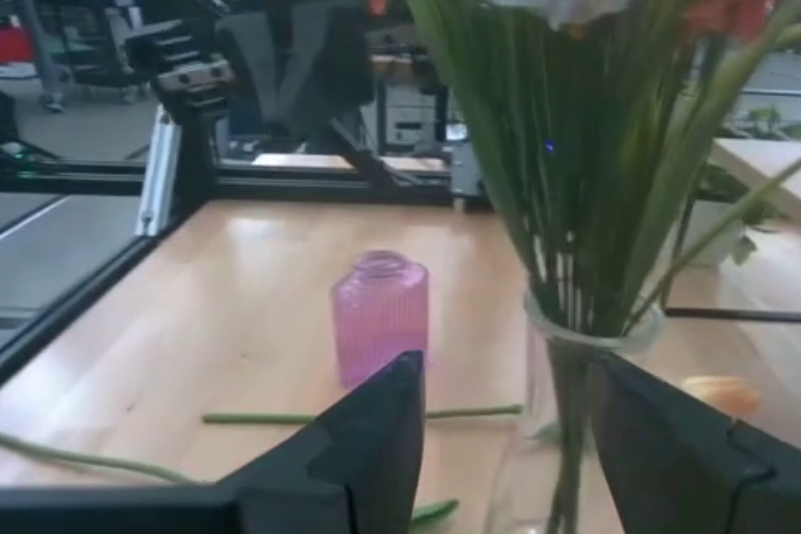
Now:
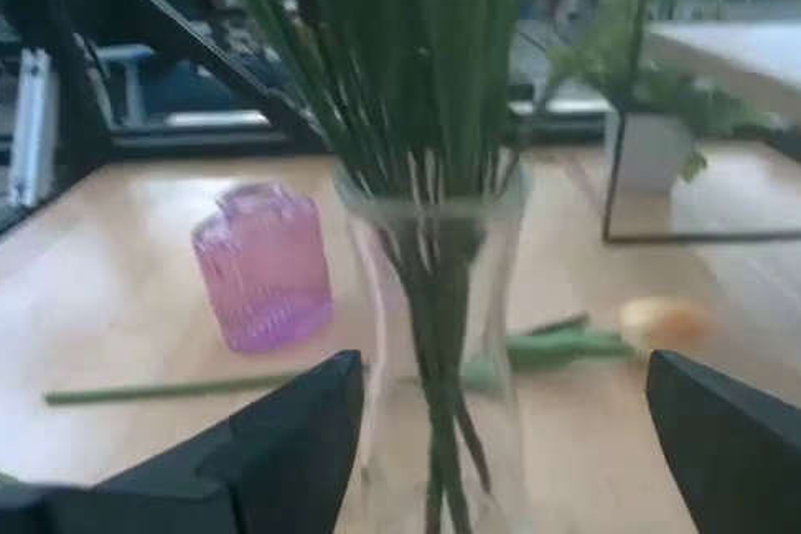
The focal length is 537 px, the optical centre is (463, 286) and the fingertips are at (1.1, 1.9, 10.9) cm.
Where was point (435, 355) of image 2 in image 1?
[578, 433]
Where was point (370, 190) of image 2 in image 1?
[544, 313]
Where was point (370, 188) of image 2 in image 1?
[543, 311]
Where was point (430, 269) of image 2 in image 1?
[579, 372]
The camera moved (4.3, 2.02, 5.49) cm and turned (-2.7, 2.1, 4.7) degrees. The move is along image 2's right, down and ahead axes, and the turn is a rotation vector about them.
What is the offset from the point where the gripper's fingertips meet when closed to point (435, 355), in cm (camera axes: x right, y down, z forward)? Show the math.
Same point in image 1: (578, 433)
Lens distortion: small
Without the rotation = (578, 433) rotated by (2.7, -2.1, -4.7) degrees = (567, 396)
Shift in x = 567 - 435 = 132 px
Pixels from centre = 567 - 463 = 104 px
Depth = (focal length × move right - pixels from centre × move ahead) / shift = (537 × 4.3 - 104 × 5.49) / 132 = (2309.1 - 570.96) / 132 = 1738.14 / 132 = 13.2 cm
Right of the camera = (x - centre x) × depth / focal length = (435 - 463) × 13.2 / 537 = -0.7 cm
Down from the camera = (y - centre y) × depth / focal length = (355 - 286) × 13.2 / 537 = 1.7 cm
Offset = (right, down, depth) - fingertips = (-0.7, 1.7, 13.2) - (1.1, 1.9, 10.9) = (-1.8, -0.2, 2.3) cm
If I closed now, would that point be between the fingertips? no
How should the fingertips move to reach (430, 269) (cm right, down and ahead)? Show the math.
Same point in image 1: (579, 372)
Lens distortion: small
Without the rotation = (579, 372) rotated by (2.7, -2.1, -4.7) degrees = (563, 337)
Shift in x = 563 - 430 = 133 px
Pixels from centre = 563 - 463 = 100 px
Depth = (focal length × move right - pixels from centre × move ahead) / shift = (537 × 4.3 - 100 × 5.49) / 133 = (2309.1 - 549) / 133 = 1760.1 / 133 = 13.2 cm
Right of the camera = (x - centre x) × depth / focal length = (430 - 463) × 13.2 / 537 = -0.8 cm
Down from the camera = (y - centre y) × depth / focal length = (269 - 286) × 13.2 / 537 = -0.4 cm
Offset = (right, down, depth) - fingertips = (-0.8, -0.4, 13.2) - (1.1, 1.9, 10.9) = (-1.9, -2.3, 2.3) cm
If I closed now, would that point be between the fingertips? no
